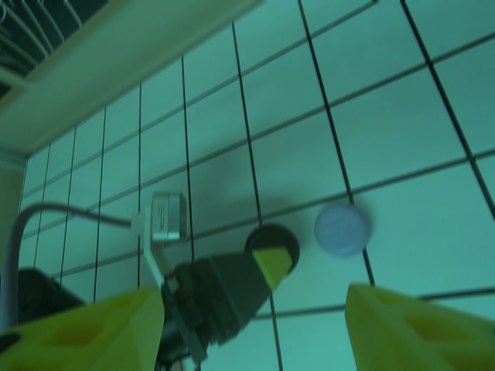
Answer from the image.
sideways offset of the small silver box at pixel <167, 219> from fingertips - left: 6.6 cm
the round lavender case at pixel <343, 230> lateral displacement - right: 8.1 cm
